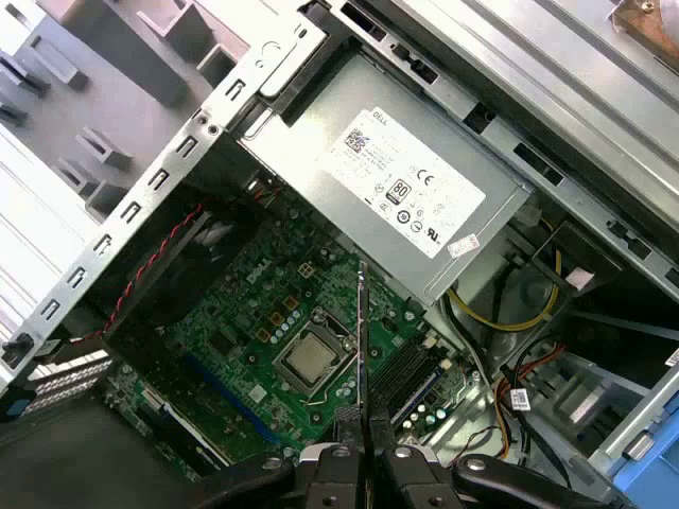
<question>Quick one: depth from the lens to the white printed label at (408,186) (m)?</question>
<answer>0.217 metres, roughly.</answer>
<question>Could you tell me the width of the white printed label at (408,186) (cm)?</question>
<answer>4.3 centimetres or so.</answer>
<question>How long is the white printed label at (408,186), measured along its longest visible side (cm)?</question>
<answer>I make the white printed label at (408,186) about 7.7 centimetres.</answer>
